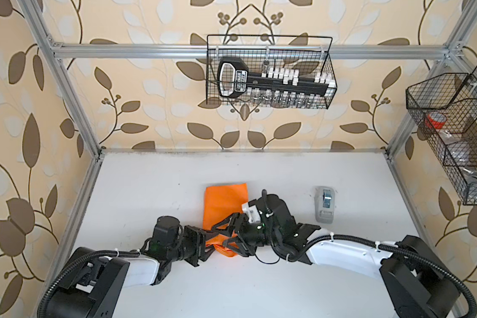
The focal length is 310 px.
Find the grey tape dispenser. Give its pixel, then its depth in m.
(324, 196), 1.021 m
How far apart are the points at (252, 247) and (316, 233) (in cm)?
17.9
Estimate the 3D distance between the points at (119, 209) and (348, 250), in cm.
77.0
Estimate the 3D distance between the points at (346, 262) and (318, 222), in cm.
46.1
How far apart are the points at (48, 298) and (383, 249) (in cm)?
51.8
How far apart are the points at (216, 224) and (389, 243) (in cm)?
42.7
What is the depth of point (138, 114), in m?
1.128
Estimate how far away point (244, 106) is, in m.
1.099
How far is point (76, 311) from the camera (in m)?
0.457
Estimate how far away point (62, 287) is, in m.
0.482
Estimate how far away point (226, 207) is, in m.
0.970
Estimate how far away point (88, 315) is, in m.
0.454
